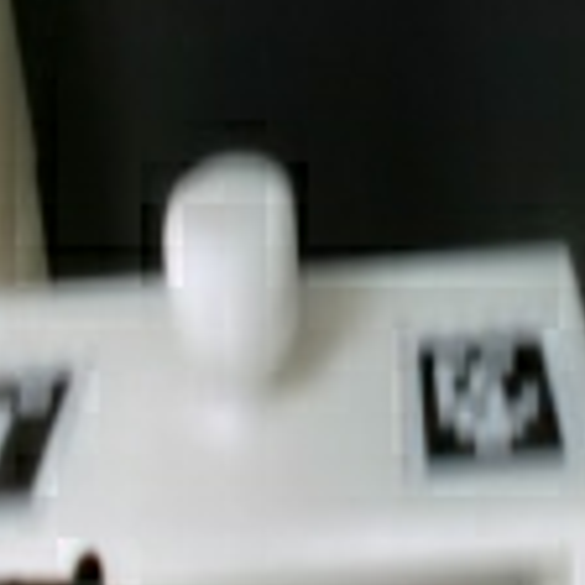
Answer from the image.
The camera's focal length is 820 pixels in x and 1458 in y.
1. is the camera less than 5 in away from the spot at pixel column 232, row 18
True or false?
false
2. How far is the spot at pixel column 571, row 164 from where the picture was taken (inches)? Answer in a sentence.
Relative to the camera, the spot at pixel column 571, row 164 sits at a depth of 7.5 in.
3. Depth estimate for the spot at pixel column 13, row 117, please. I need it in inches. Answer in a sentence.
The depth of the spot at pixel column 13, row 117 is 7.6 in.
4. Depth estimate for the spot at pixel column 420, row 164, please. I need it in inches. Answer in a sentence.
The spot at pixel column 420, row 164 lies at roughly 7.7 in from the camera.
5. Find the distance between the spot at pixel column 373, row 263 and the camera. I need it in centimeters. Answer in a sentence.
The range from the camera to the spot at pixel column 373, row 263 is 20.3 cm.
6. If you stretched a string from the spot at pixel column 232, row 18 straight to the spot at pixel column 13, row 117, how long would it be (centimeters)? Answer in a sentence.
The spot at pixel column 13, row 117 lies at a distance from the spot at pixel column 232, row 18 of about 5.0 cm.
